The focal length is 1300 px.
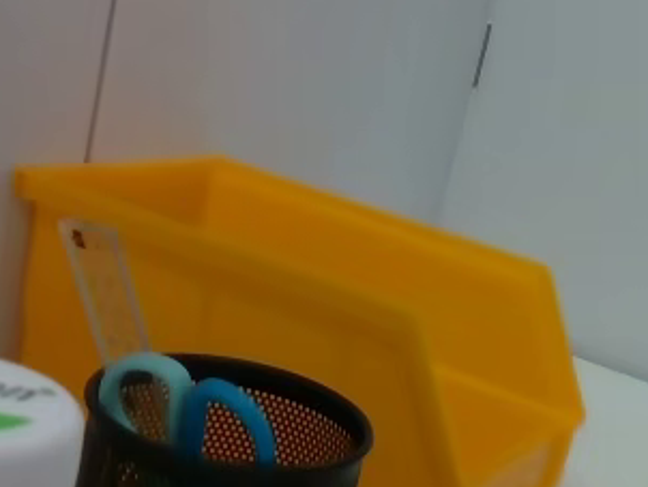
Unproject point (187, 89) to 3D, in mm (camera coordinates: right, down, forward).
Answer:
(-63, -72, 621)

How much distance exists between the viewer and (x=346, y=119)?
0.769m

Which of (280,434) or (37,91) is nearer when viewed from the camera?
(280,434)

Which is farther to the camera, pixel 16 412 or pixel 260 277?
pixel 260 277

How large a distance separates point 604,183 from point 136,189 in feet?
1.310

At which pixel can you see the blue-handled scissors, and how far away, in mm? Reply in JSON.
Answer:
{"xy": [183, 421], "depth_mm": 351}

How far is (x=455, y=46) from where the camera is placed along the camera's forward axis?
87.6cm

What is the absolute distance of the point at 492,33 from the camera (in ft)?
2.982

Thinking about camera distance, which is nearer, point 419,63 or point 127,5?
point 127,5

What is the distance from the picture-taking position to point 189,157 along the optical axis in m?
0.639

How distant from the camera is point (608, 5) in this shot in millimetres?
868

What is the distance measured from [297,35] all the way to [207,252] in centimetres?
22.7

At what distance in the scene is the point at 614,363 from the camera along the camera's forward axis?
0.891 m

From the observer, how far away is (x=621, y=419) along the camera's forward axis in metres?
0.783

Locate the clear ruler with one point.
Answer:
(101, 284)

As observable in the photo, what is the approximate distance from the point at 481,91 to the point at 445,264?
1.156 ft

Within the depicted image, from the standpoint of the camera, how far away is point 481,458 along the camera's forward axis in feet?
1.902

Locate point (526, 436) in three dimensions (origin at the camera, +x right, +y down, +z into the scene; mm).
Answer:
(89, 86, 570)

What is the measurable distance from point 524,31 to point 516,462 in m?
0.458
